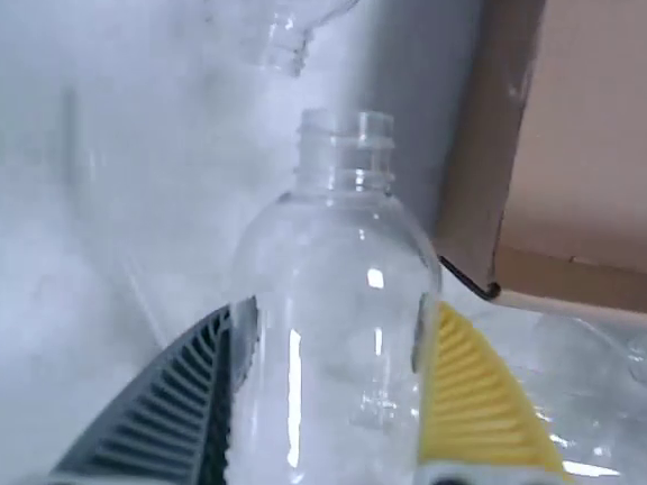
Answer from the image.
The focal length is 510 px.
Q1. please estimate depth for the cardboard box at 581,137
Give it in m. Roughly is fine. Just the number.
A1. 0.18

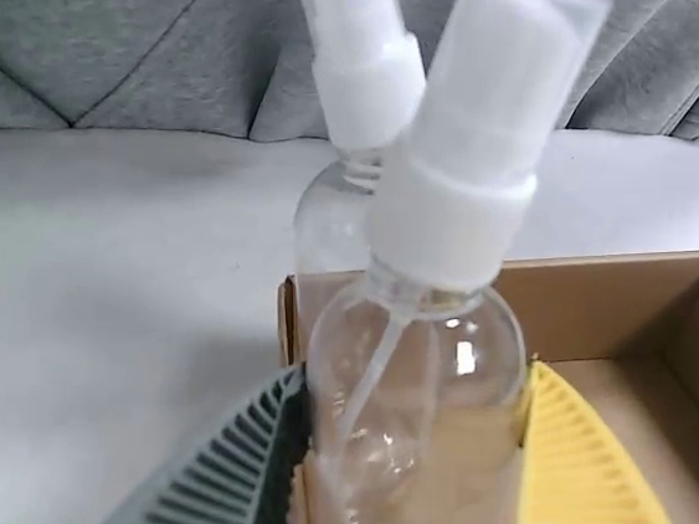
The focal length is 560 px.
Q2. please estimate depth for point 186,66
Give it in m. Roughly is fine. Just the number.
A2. 0.26

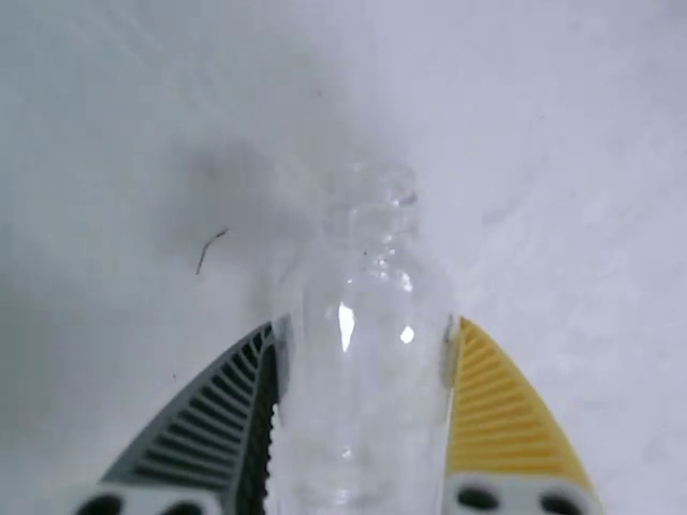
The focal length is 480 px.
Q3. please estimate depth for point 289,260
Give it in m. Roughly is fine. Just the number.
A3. 0.14

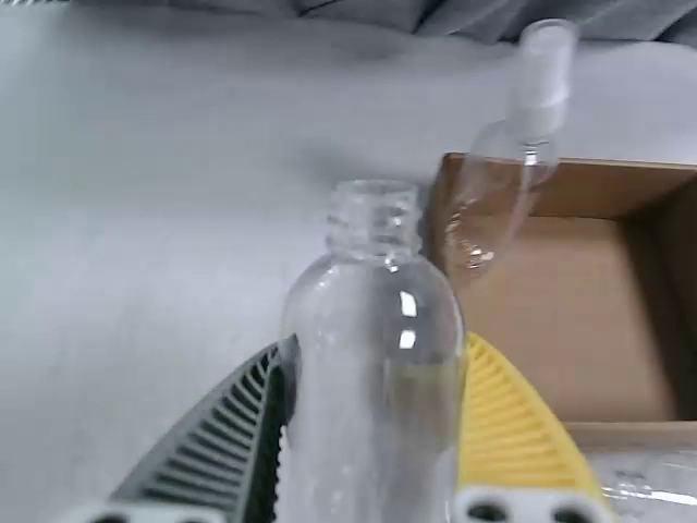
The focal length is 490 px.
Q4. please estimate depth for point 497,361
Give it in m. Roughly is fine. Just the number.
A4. 0.11

